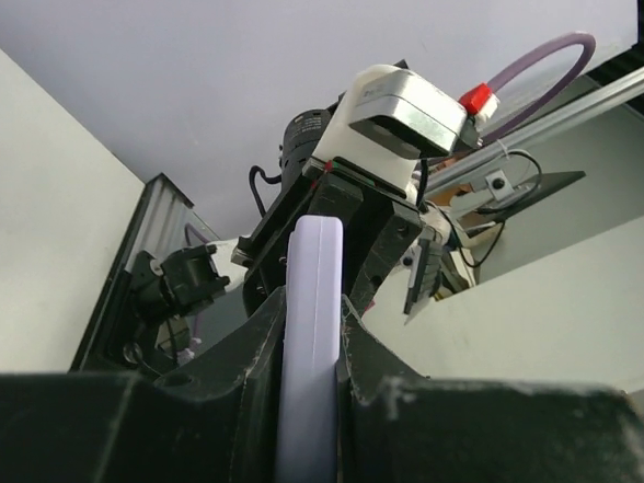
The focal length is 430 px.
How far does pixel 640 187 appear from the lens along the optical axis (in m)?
2.694

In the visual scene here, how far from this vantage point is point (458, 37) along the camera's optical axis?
2.509 feet

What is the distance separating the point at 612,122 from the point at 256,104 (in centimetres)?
331.6

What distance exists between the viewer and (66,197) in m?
0.604

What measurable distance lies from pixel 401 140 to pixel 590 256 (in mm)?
2705

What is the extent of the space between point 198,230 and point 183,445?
2.834 ft

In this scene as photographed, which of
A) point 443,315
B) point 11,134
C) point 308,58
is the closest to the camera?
point 11,134

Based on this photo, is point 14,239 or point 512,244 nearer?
point 14,239

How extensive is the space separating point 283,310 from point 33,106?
68.5 cm

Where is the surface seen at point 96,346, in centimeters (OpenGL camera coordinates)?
(-27.9, -13.0, -53.0)

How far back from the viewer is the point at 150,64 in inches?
27.81

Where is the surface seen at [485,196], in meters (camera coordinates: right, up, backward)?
(0.333, 0.091, -0.872)

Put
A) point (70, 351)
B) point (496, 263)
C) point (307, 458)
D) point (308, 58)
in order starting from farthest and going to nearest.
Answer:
point (496, 263) > point (308, 58) > point (70, 351) > point (307, 458)

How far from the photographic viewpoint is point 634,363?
2010mm

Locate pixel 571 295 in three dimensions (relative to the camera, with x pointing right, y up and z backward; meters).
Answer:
(1.391, -0.300, -2.363)

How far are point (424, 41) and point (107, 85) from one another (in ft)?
1.789

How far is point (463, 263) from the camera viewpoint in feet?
9.269

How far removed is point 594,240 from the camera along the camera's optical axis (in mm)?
2503

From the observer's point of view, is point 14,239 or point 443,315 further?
point 443,315

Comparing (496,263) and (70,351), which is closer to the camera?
(70,351)

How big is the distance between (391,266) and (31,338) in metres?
0.432

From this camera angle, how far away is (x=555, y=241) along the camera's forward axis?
272.1cm

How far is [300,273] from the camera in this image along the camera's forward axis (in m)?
0.100
